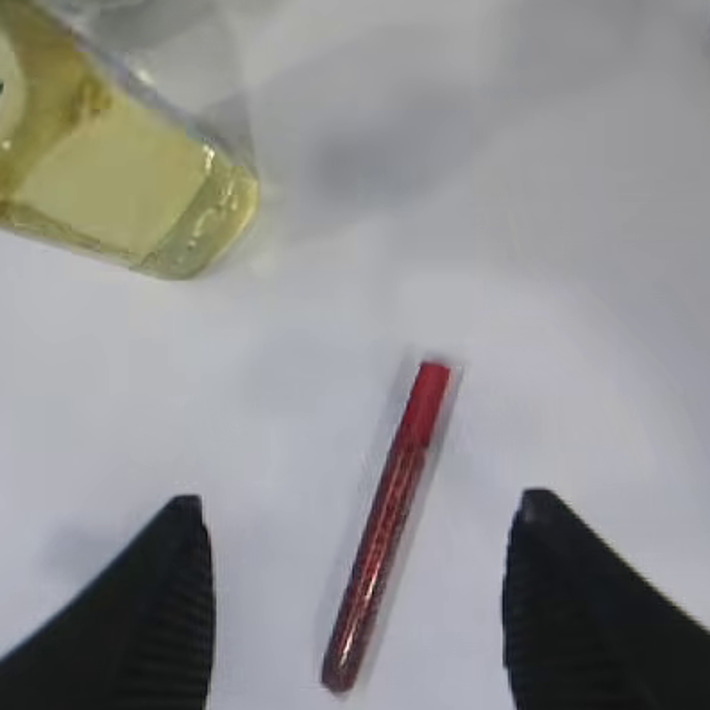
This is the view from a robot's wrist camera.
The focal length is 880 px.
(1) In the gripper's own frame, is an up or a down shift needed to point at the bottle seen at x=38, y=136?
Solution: Up
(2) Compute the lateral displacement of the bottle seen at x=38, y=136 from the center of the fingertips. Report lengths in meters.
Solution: Left by 0.085m
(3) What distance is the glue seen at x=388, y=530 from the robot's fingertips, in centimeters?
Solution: About 21.4cm
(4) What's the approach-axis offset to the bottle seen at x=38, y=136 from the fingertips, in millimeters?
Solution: About 151mm
